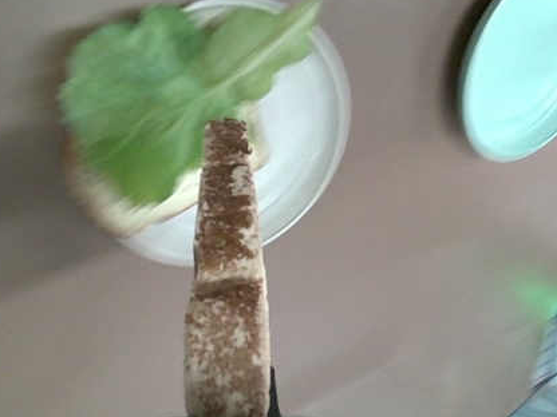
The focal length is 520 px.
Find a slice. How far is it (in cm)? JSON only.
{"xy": [225, 277], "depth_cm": 12.4}
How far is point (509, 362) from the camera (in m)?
0.83
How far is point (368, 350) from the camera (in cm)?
61.8
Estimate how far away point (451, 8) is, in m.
0.44
